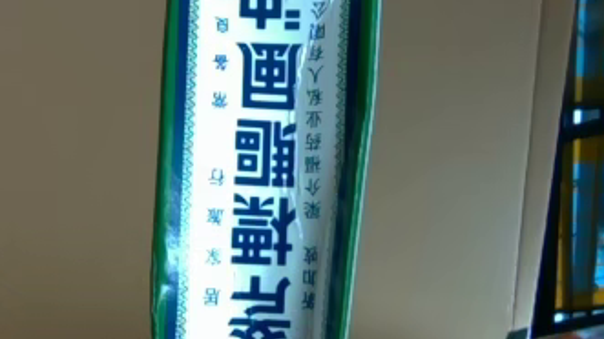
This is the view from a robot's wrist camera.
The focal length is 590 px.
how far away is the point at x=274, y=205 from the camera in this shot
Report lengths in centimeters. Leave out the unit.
8.0
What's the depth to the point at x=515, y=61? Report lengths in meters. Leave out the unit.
0.656
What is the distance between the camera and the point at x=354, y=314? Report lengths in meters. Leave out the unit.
0.832
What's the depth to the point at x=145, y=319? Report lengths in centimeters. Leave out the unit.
77.7
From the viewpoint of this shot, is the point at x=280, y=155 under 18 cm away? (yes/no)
Yes.
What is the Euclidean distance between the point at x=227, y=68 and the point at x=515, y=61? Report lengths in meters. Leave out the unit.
0.628
